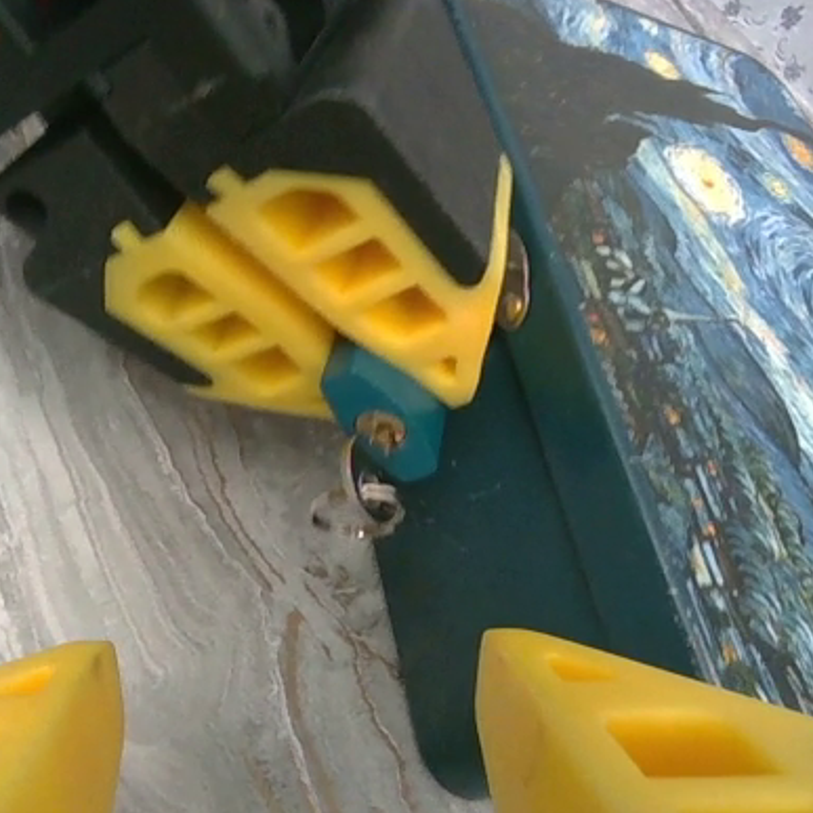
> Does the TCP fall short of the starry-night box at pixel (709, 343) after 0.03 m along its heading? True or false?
true
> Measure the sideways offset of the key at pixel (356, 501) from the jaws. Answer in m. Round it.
right by 0.01 m
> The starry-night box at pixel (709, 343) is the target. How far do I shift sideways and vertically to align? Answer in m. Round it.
right by 0.08 m; up by 0.01 m
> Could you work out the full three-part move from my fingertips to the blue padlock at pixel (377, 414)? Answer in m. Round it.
right by 0.01 m; up by 0.01 m; forward by 0.04 m
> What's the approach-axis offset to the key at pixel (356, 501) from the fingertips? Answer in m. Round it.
0.05 m
